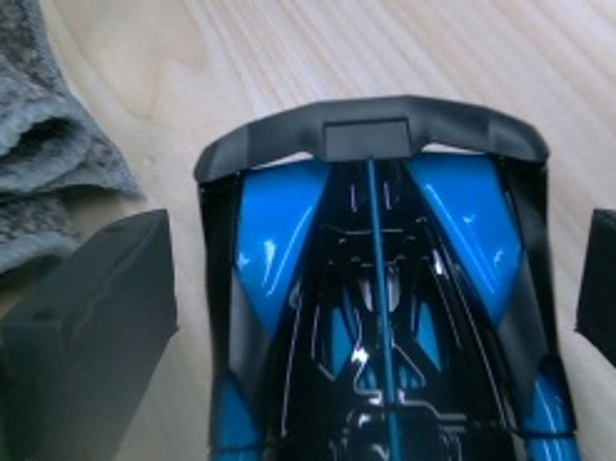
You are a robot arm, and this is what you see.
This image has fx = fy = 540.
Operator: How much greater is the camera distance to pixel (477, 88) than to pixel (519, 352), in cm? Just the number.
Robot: 5.8
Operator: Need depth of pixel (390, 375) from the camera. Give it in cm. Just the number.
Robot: 8.6
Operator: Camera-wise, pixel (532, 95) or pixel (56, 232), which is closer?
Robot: pixel (56, 232)
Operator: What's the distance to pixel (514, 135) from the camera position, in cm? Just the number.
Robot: 10.1
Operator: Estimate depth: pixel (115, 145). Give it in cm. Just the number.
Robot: 14.7
